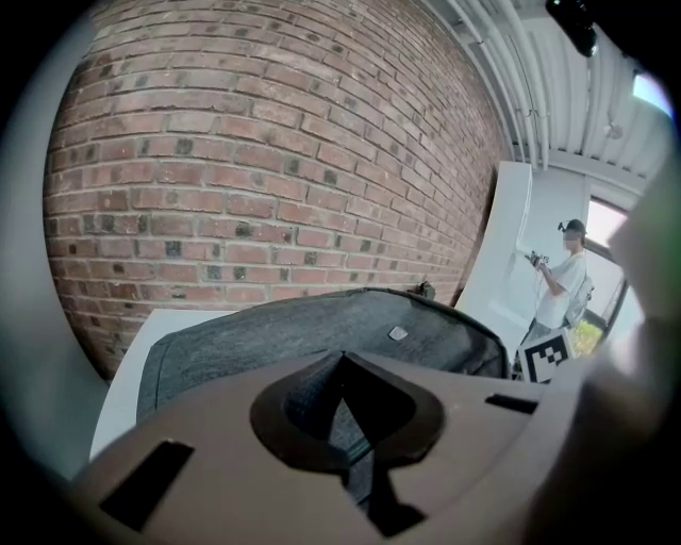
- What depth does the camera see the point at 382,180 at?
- 47.9cm
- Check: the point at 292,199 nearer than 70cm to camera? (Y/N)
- Y
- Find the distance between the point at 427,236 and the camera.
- 71.3cm
